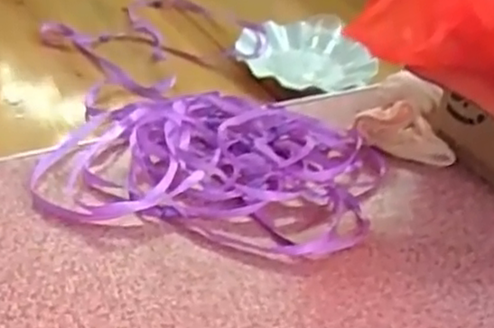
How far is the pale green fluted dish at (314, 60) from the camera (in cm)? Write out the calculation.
Opposite edges: (238, 61), (367, 50)
Actual span ~ 17.1 cm
Apparent span = sqrt((367 - 238)**2 + (61 - 50)**2) = 129 px
Focal length ~ 690 px
Depth = focal length * actual span / apparent span = 690 * 17.1 / 129 = 91.5 cm
